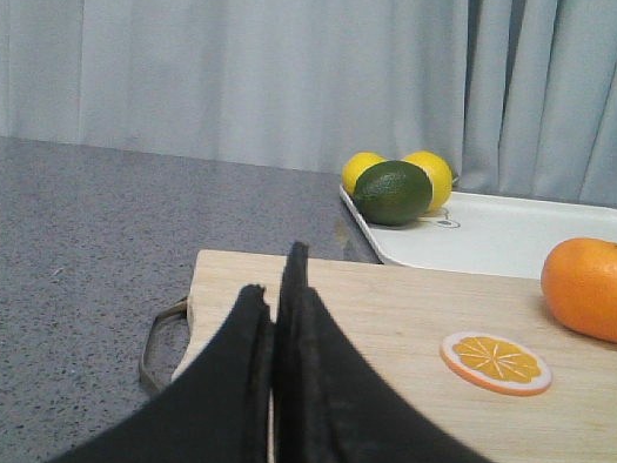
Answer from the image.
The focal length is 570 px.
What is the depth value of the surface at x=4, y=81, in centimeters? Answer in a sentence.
From the viewpoint of this photo, the surface at x=4, y=81 is 70.4 centimeters away.
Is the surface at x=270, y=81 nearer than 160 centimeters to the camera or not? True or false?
True.
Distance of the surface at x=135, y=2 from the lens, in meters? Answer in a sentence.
The depth of the surface at x=135, y=2 is 0.689 meters.
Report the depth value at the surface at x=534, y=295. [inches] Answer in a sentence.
Measured from the camera, the surface at x=534, y=295 is 17.1 inches away.
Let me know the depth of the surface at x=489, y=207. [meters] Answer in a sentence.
In camera coordinates, the surface at x=489, y=207 has a depth of 0.723 meters.
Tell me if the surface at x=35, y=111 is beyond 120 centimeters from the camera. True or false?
False.
